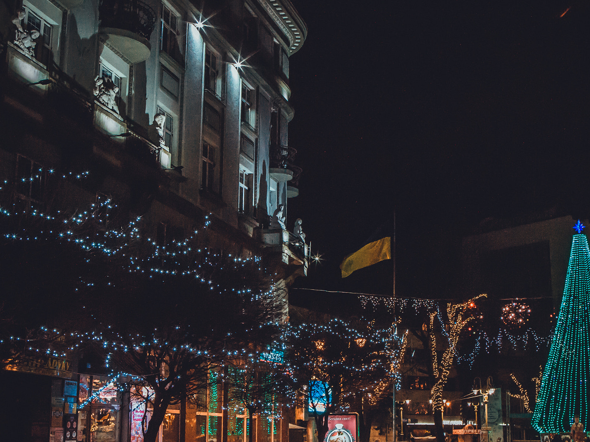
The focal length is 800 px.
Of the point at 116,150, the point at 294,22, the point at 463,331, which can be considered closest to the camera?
the point at 116,150

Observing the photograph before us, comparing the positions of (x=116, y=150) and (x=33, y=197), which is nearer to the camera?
(x=33, y=197)

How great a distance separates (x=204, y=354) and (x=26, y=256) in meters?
5.91

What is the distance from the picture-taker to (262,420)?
37492 mm

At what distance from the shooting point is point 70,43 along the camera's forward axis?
23.7 metres

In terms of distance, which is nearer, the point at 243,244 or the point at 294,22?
the point at 243,244

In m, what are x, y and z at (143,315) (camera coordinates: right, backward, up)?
(-3.55, -18.92, -2.22)

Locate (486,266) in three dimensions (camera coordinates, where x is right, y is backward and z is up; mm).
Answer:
(18238, -75254, -4316)

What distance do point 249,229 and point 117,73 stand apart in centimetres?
1070

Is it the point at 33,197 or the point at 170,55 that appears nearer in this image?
the point at 33,197

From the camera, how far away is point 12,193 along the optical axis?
16.2 meters

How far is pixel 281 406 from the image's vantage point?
115 feet

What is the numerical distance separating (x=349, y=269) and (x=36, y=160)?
19951 mm

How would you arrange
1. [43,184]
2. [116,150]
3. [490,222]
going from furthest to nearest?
[490,222], [116,150], [43,184]

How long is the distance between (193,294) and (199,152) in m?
11.9

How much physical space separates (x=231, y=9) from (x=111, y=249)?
68.3 ft

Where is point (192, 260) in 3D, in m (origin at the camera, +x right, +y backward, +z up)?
(-2.77, -21.87, -1.08)

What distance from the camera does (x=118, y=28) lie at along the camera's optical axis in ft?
81.9

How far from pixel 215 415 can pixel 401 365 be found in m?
26.0

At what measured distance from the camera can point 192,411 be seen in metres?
30.4

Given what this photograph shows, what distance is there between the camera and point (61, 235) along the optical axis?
15.0m

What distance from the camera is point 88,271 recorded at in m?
15.3

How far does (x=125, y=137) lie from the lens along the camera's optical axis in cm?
2473
